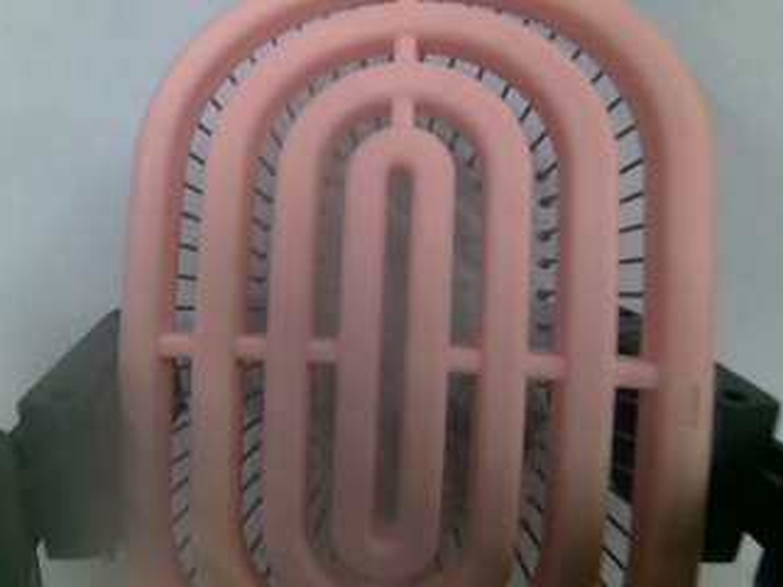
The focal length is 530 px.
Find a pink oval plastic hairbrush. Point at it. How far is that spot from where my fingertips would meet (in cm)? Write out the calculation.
Where the fingertips would meet: pixel (356, 333), depth ≈ 11.2 cm
Pink oval plastic hairbrush: pixel (424, 191), depth ≈ 6.5 cm
Forward = object depth − fingertip depth = 6.5 − 11.2 = -4.7 cm
Right of the fingertips ≈ 0.5 cm
Down from the fingertips ≈ -2.1 cm
Distance = √(forward² + right² + down²) = √((-4.7)² + 0.5² + (-2.1)²) = 5.2 cm
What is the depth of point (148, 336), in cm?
6.9
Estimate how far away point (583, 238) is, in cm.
6.2
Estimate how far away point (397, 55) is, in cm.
6.8
